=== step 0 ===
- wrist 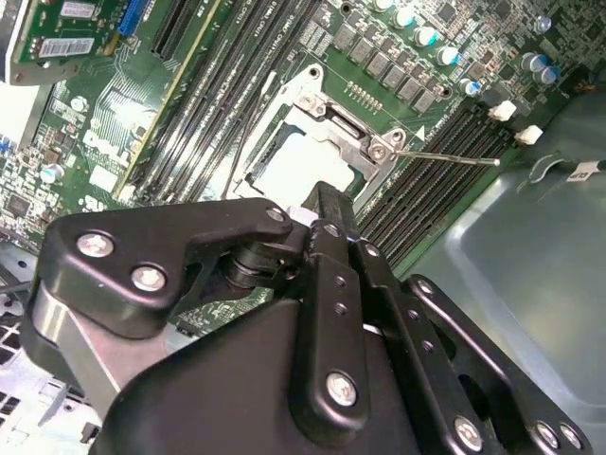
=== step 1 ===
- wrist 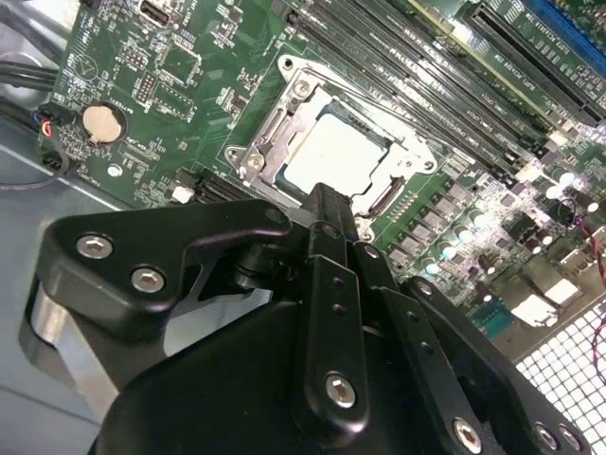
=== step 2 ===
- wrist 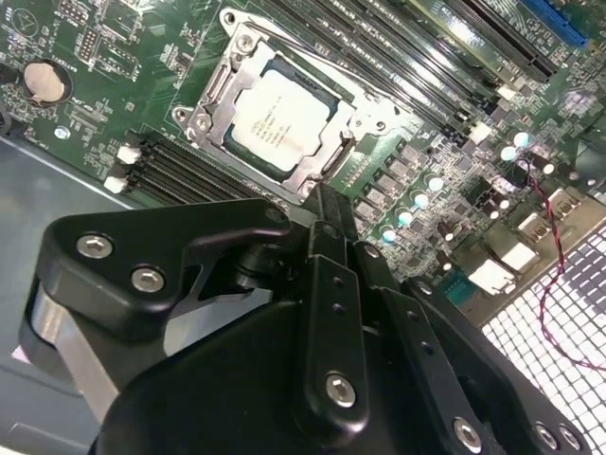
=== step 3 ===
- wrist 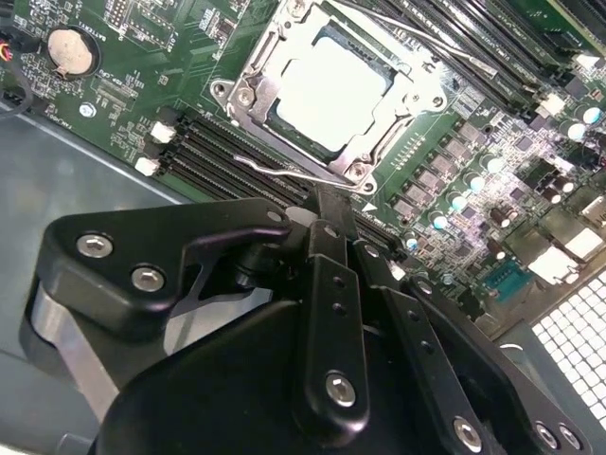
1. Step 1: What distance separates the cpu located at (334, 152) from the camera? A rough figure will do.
202 mm
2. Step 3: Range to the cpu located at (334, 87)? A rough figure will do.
181 mm
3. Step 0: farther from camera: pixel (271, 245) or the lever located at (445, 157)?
the lever located at (445, 157)
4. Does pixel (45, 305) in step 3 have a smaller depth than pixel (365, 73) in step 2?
yes
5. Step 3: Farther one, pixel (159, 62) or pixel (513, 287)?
pixel (513, 287)
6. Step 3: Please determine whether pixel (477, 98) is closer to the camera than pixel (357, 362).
no
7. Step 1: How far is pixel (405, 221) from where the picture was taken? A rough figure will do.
230 mm
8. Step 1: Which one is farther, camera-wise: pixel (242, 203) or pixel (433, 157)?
pixel (433, 157)
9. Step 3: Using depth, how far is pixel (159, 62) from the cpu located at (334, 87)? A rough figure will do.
87 mm
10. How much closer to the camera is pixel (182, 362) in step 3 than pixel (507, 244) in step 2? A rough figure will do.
153 mm
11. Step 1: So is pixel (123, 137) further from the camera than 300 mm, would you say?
no
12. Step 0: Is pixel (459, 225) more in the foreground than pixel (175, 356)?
no
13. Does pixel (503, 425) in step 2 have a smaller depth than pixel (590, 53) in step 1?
yes
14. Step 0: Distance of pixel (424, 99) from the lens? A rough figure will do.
193 mm
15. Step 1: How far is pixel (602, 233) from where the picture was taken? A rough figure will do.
215 mm
